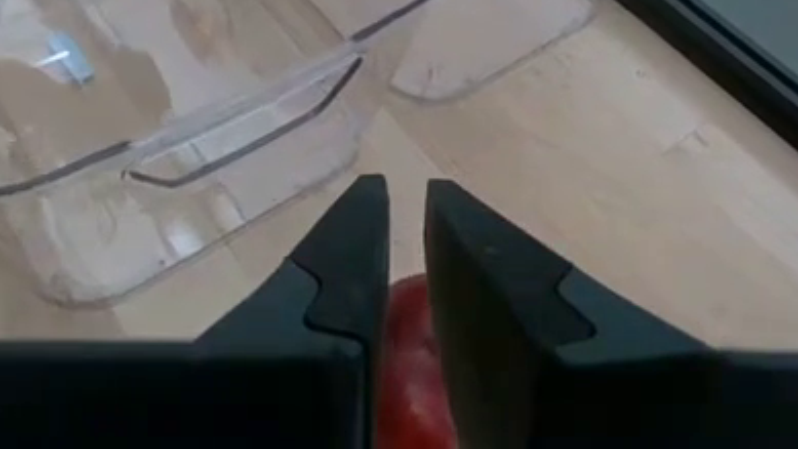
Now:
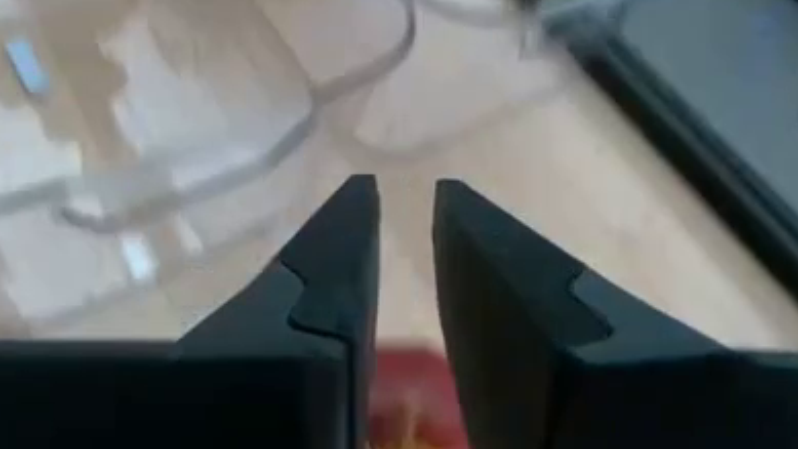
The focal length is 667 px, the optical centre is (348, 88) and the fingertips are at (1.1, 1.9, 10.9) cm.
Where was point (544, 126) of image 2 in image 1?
[581, 52]
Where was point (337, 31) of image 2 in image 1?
out of view
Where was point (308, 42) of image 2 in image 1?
out of view
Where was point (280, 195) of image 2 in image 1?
[333, 142]
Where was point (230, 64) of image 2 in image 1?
[262, 28]
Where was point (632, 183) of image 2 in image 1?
[680, 102]
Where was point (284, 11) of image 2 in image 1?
out of view
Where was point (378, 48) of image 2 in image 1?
out of view
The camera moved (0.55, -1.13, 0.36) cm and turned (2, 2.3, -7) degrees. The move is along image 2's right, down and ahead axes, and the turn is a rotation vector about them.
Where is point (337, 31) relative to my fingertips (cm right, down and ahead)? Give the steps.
Same point in image 1: out of view, so can't triangulate
Estimated depth ≈ 35.4 cm
Right of the camera = (x − centre x) × depth / focal length = (337 − 348) × 35.4 / 667 = -0.6 cm
Down from the camera = (y − centre y) × depth / focal length = (31 − 88) × 35.4 / 667 = -3.0 cm
Offset = (right, down, depth) − fingertips = (-0.6, -3.0, 35.4) − (1.1, 1.9, 10.9) = (-1.7, -4.9, 24.5) cm
Would the fingertips close on that exact spot? no
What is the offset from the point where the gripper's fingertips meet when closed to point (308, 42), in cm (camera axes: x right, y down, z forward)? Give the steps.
Same point in image 1: out of view, so can't triangulate
Estimated depth ≈ 34.4 cm
Right of the camera = (x − centre x) × depth / focal length = (308 − 348) × 34.4 / 667 = -2.1 cm
Down from the camera = (y − centre y) × depth / focal length = (42 − 88) × 34.4 / 667 = -2.4 cm
Offset = (right, down, depth) − fingertips = (-2.1, -2.4, 34.4) − (1.1, 1.9, 10.9) = (-3.2, -4.3, 23.5) cm
Would the fingertips close on that exact spot? no
